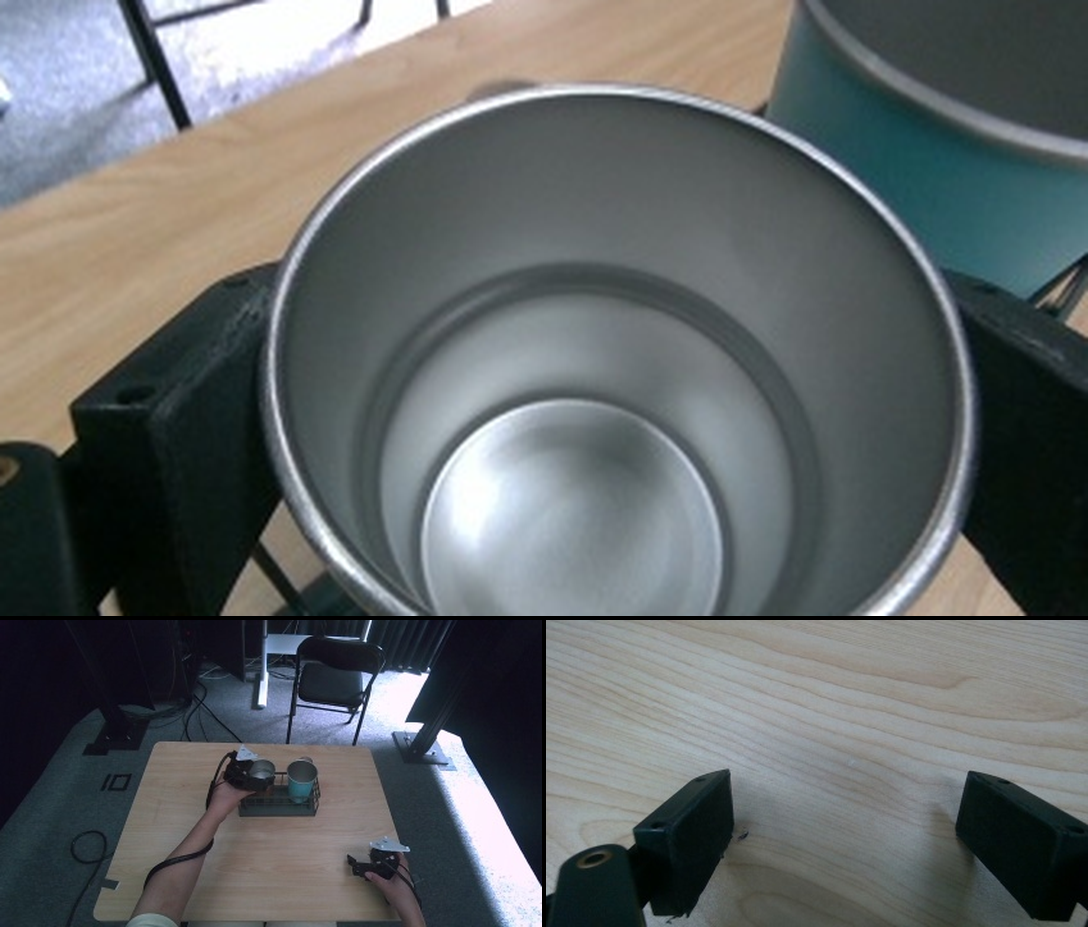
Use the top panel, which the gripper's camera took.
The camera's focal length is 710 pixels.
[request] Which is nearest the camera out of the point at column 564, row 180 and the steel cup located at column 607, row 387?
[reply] point at column 564, row 180
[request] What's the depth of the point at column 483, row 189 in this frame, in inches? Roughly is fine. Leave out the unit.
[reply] 4
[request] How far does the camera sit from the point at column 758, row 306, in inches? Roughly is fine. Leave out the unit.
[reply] 4
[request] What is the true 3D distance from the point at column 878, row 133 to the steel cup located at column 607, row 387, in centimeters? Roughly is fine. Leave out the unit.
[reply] 7
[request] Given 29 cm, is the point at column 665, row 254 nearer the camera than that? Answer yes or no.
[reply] Yes.
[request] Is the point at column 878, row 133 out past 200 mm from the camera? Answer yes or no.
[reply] No.
